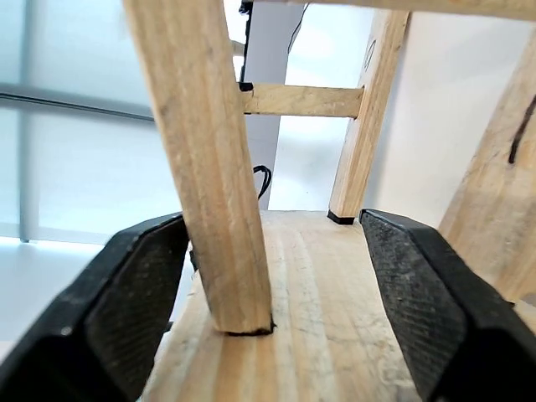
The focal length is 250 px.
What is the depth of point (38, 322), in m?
0.049
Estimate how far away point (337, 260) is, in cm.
14.7
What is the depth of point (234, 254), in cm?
8.0
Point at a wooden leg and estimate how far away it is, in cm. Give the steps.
Pixel: (181, 39)
Endpoints: (173, 171), (248, 152)
Apparent size = √((248 − 173)² + (171 − 152)²) = 77 px
Real size ≈ 2.2 cm
Depth = focal length × real size ÷ apparent size = 250 × 2.2 ÷ 77 = 7.1 cm
